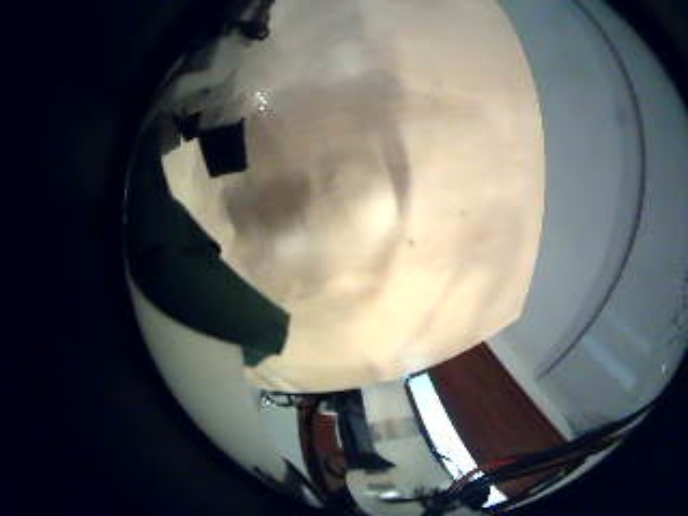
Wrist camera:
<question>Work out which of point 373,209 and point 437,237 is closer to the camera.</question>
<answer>point 373,209</answer>
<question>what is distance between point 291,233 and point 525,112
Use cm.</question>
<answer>about 28.7 cm</answer>
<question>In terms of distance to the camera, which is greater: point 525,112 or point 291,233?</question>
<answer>point 525,112</answer>
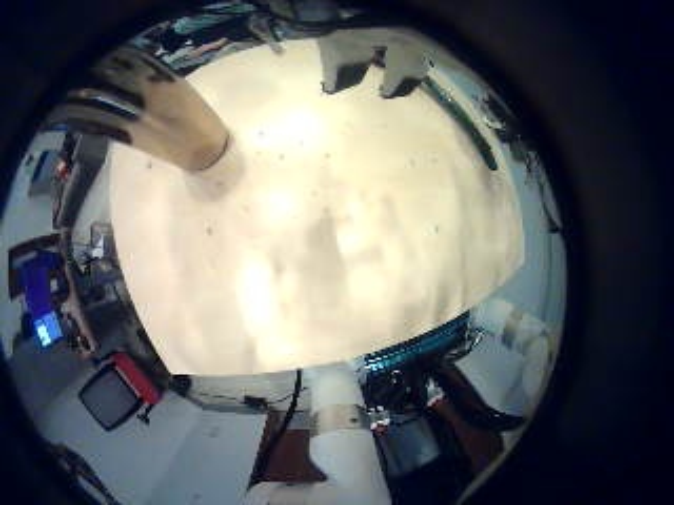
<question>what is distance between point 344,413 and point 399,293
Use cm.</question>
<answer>about 20.4 cm</answer>
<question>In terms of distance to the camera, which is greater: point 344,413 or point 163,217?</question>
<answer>point 163,217</answer>
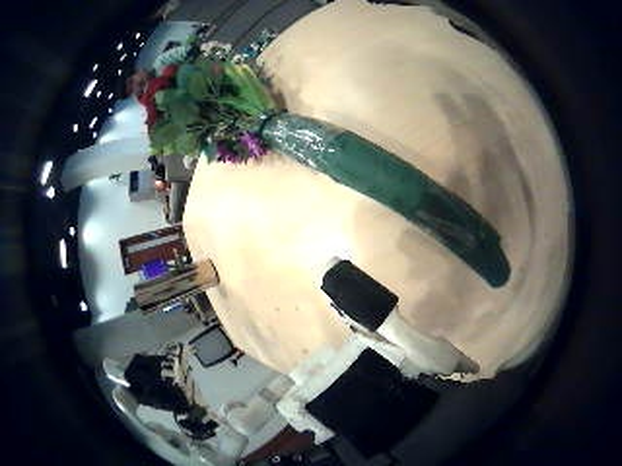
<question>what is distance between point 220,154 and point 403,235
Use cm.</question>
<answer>about 22.6 cm</answer>
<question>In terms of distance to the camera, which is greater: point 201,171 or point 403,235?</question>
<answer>point 201,171</answer>
